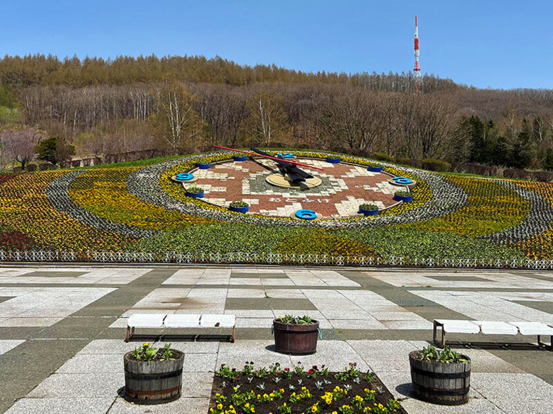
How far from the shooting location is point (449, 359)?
7.90 metres

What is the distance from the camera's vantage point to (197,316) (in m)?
10.4

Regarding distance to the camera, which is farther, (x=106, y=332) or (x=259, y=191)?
(x=259, y=191)

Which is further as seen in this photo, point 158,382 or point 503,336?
point 503,336

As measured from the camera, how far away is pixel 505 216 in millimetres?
37344

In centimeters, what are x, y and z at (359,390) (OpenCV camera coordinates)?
(146, 326, 812)

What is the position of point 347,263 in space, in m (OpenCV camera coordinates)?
(4.01, 3.23, 25.95)

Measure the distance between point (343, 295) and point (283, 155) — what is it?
139ft

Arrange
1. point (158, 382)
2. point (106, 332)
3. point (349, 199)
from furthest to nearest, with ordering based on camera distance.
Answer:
1. point (349, 199)
2. point (106, 332)
3. point (158, 382)

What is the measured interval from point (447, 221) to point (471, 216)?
2574mm

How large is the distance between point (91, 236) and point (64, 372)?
2071 cm

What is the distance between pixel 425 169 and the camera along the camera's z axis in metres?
60.1

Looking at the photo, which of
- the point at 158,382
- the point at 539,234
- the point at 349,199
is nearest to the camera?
the point at 158,382

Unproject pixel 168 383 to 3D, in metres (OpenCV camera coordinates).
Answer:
(-1.77, 2.90, 7.51)

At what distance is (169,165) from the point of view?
51.6 m

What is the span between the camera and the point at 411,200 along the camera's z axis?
43938 millimetres

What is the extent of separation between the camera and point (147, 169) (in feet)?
164

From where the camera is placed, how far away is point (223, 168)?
51.9m

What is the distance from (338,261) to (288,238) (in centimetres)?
445

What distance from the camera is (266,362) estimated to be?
31.4 ft

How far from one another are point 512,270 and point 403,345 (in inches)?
730

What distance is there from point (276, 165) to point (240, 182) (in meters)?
7.19

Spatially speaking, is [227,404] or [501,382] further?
[501,382]
